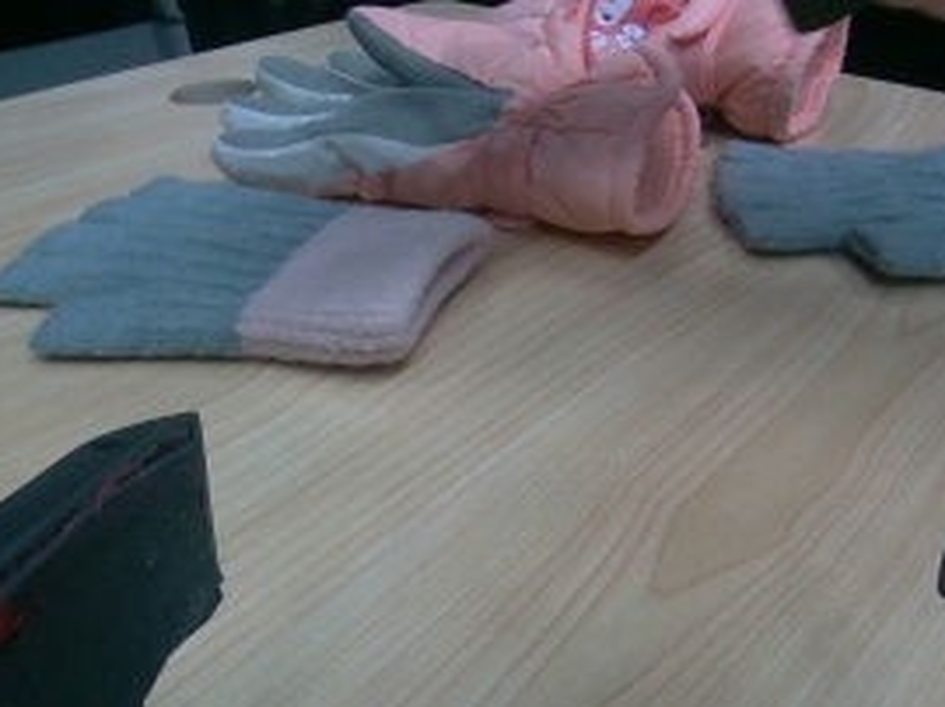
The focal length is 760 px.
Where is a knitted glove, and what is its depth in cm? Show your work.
Pixel: (194, 271)
Edge pixels: (9, 265), (464, 276)
Span in the image = sqrt((464 - 9)^2 + (276 - 265)^2) = 455 px
Actual span: about 15.6 cm
Distance from the camera = focal length * actual span / span in the image = 760 * 15.6 / 455 = 26.1 cm
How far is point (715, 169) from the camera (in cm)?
32.4
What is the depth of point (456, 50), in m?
0.306
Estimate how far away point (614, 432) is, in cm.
19.5
